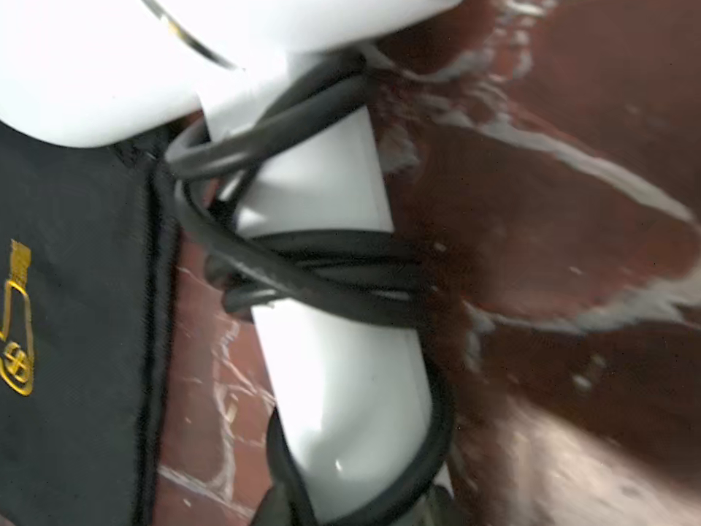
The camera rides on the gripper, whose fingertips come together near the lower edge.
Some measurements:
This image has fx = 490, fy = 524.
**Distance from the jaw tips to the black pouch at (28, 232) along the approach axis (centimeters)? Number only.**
12.9

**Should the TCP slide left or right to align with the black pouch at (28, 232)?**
left

